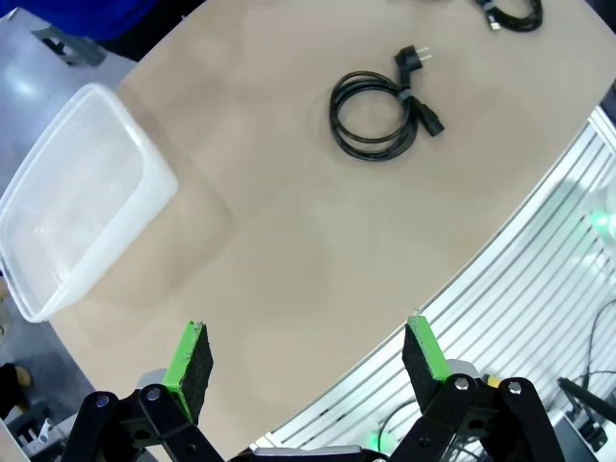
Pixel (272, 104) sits 18.8 inches from the camera.
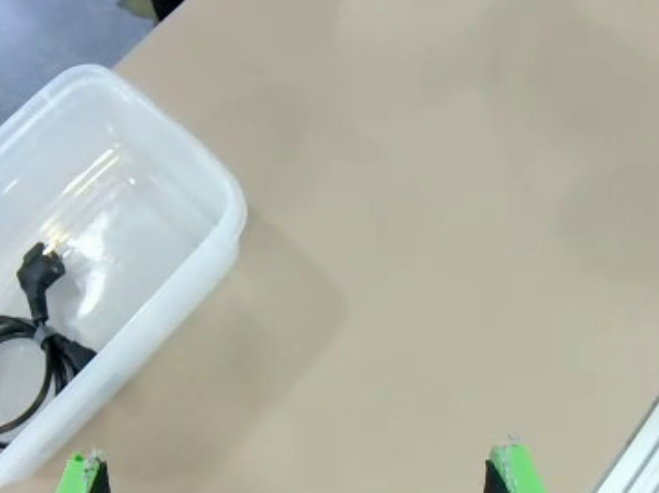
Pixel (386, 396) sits 21.0 inches from the camera.
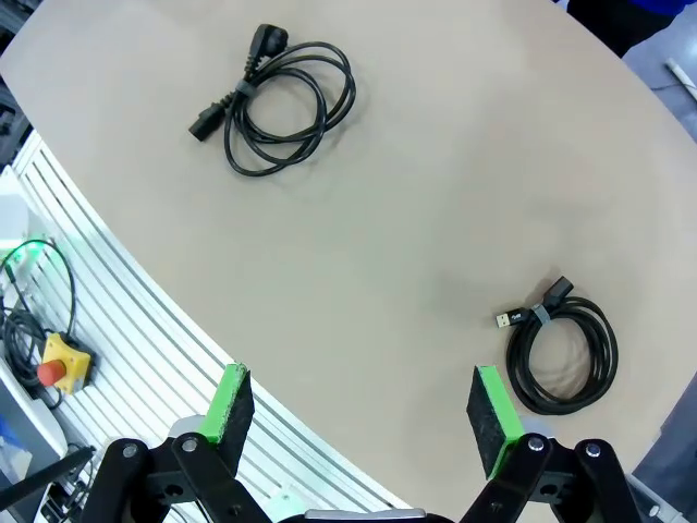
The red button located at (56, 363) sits 19.1 inches from the camera.
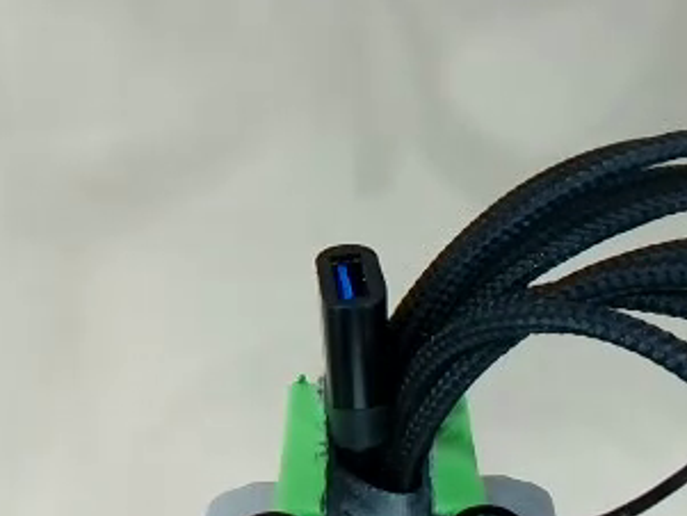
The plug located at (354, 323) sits 5.1 inches from the camera.
